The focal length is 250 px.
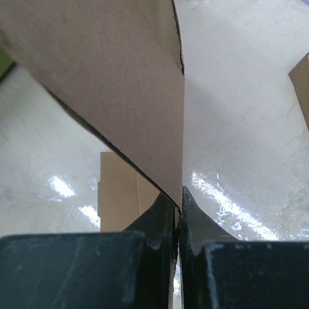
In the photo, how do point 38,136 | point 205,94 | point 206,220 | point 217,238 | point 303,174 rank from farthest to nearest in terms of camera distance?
point 38,136, point 205,94, point 303,174, point 206,220, point 217,238

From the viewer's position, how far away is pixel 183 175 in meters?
0.434

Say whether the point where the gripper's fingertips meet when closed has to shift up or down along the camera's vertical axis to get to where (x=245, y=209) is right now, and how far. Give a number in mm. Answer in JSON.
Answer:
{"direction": "down", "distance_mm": 71}

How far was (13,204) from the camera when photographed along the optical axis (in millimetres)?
472

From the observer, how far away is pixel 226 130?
1.439 ft

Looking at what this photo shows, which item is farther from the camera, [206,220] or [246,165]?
[246,165]

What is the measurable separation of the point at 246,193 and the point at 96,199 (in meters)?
0.257

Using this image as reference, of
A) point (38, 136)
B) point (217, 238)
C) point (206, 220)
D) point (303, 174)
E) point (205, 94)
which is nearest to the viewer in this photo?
point (217, 238)

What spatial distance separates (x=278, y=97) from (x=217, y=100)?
0.356 ft

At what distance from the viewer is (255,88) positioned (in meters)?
0.446

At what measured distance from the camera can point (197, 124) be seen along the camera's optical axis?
0.449m

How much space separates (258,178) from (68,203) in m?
0.331

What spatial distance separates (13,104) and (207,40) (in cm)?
39.3

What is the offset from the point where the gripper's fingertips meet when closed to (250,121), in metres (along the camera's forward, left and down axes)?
(0.286, -0.157, -0.078)

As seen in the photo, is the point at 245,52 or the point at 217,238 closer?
the point at 217,238

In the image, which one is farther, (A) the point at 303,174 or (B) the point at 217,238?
(A) the point at 303,174

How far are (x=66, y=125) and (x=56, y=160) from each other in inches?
2.63

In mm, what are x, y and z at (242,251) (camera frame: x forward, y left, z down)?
(31, -11, 12)

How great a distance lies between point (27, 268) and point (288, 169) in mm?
447

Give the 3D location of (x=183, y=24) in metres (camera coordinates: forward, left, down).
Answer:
(0.495, -0.056, -0.254)

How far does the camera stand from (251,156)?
1.386 ft

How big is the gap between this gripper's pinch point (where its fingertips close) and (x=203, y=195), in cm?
28.7

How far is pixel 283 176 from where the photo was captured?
40.7cm

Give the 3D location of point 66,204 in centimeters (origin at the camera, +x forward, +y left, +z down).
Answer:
(45.6, 15.3, 8.9)

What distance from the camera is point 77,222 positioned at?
0.447 m

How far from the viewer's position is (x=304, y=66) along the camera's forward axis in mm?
393

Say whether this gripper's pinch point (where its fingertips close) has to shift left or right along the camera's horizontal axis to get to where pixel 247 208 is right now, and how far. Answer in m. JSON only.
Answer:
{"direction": "right", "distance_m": 0.142}
